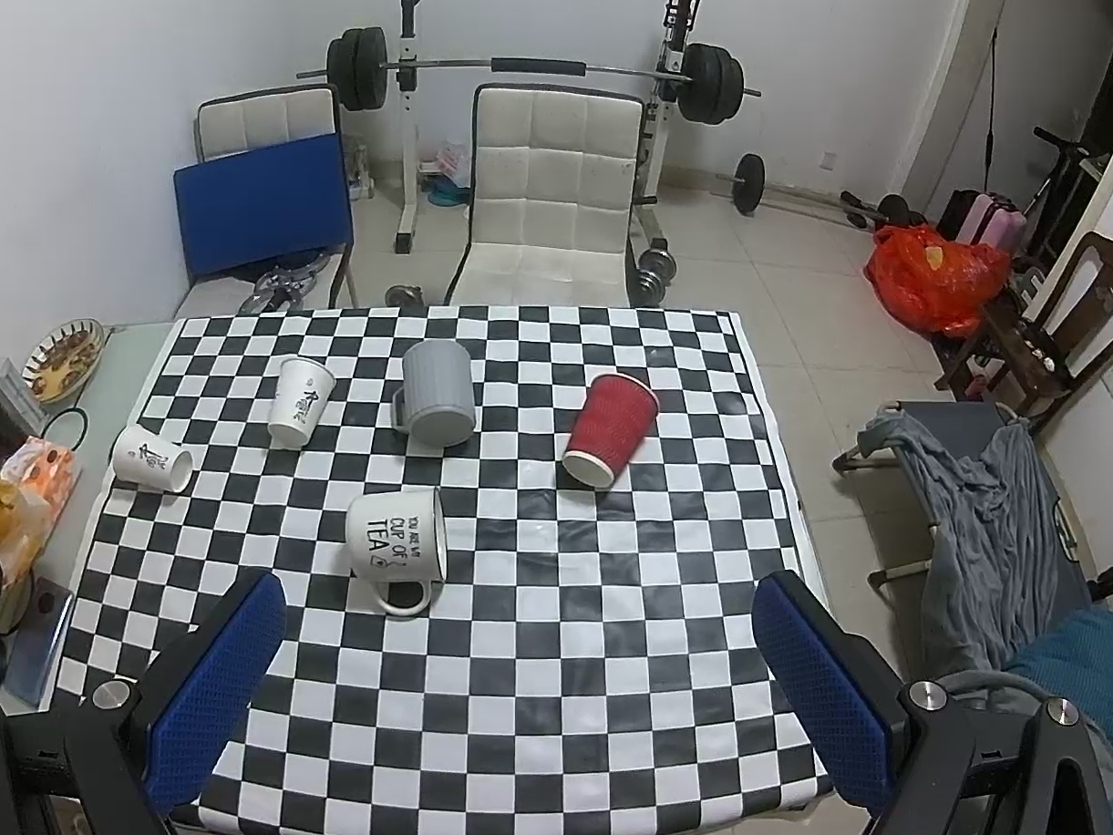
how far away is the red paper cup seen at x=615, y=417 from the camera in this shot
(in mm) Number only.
633
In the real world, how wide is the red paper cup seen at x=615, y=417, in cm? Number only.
7.5
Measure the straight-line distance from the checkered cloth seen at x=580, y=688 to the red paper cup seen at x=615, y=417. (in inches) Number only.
11.8
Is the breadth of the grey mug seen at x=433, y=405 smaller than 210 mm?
Yes
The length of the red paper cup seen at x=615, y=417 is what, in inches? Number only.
5.3
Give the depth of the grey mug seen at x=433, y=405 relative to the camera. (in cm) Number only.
62.5
